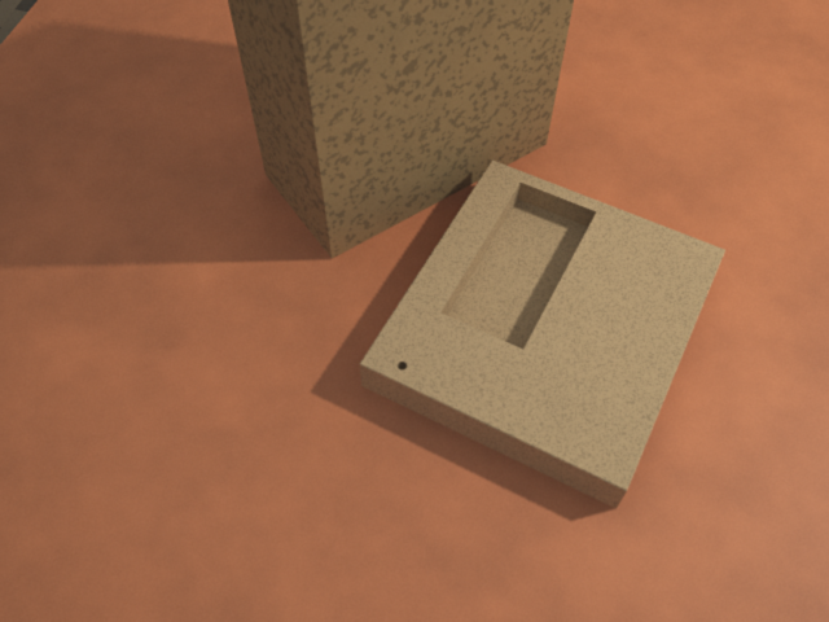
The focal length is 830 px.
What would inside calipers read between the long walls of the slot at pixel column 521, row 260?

48 millimeters

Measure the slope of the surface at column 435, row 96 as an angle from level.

90°

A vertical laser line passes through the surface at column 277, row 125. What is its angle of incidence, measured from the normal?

90°

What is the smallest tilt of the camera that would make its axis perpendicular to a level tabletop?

33°

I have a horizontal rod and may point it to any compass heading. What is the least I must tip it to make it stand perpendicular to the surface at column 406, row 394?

1°

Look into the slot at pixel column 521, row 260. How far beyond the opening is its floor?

15 millimeters

